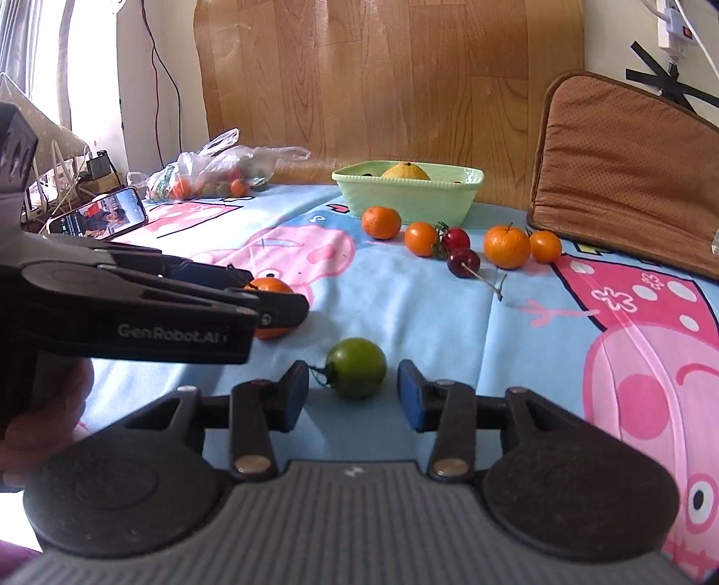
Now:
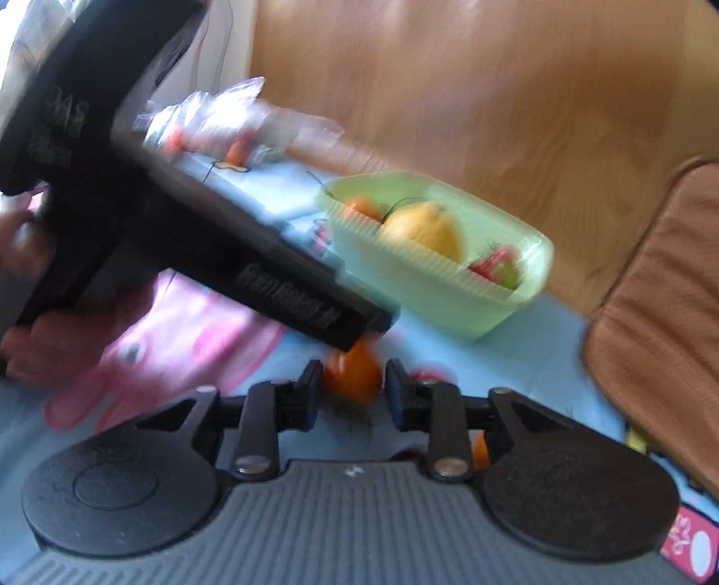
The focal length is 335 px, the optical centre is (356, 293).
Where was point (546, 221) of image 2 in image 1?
[473, 160]
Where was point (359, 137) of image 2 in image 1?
[322, 152]
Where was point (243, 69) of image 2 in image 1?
[202, 128]
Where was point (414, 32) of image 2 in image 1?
[343, 63]
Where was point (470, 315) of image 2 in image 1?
[450, 206]
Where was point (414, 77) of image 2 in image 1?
[352, 95]
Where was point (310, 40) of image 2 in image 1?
[259, 90]
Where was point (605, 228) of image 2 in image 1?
[513, 147]
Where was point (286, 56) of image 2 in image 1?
[242, 107]
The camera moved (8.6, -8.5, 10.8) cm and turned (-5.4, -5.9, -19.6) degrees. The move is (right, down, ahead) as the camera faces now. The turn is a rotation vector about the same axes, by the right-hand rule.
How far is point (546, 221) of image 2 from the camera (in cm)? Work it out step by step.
In image 1: (473, 160)
Lens distortion: too large to triangulate
Depth by eye ≈ 28.2 cm
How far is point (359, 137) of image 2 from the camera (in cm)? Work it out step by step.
In image 1: (322, 152)
Lens distortion: too large to triangulate
Depth by eye ≈ 41.0 cm
